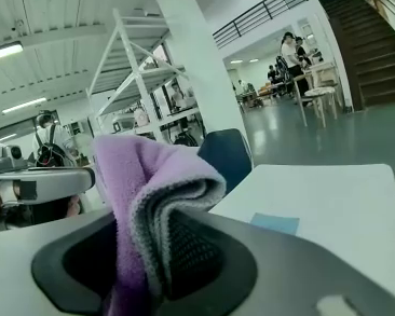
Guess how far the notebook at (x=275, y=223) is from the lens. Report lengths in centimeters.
Approximately 51.8 cm.

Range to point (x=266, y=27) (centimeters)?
Approximately 469.9 cm.

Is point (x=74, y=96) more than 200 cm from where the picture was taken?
Yes.

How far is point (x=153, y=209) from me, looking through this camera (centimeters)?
Approximately 9.3 cm.

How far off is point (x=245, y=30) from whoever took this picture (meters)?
Approximately 5.157 m.

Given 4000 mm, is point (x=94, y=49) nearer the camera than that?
Yes.

